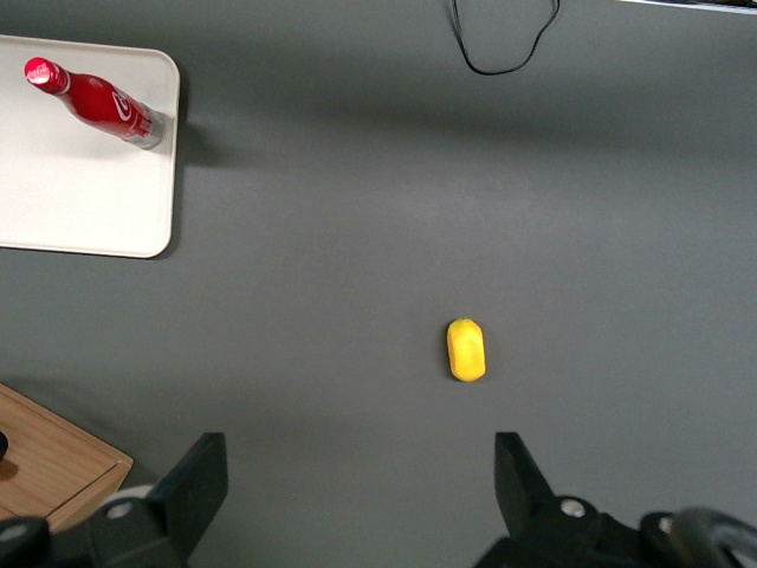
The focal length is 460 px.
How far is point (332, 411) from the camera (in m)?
0.62
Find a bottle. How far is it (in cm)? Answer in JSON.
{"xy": [98, 103], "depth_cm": 46.3}
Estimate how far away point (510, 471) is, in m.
0.12
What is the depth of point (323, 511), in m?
0.63
